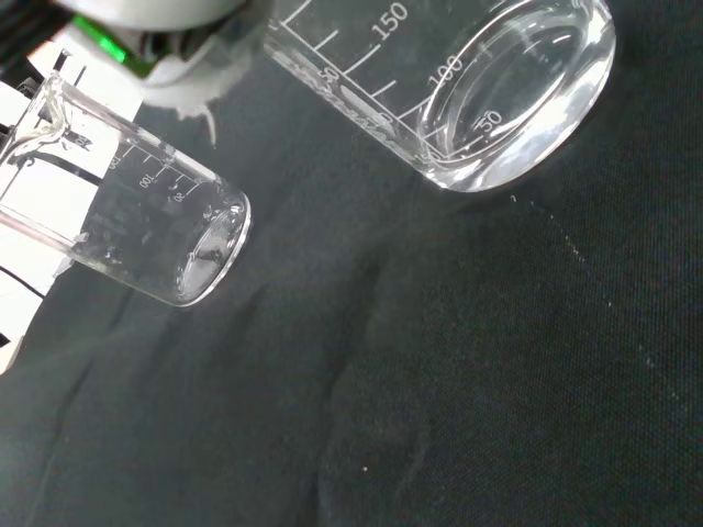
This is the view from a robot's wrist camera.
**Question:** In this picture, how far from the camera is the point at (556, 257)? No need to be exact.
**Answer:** About 15 centimetres.

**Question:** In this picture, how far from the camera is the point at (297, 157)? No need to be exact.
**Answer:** About 29 centimetres.

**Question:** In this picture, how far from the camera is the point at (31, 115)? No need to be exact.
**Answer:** About 25 centimetres.

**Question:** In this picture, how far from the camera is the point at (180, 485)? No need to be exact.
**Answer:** About 23 centimetres.

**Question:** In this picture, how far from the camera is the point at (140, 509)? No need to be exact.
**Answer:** About 24 centimetres.

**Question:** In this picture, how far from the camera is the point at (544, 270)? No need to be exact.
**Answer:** About 15 centimetres.

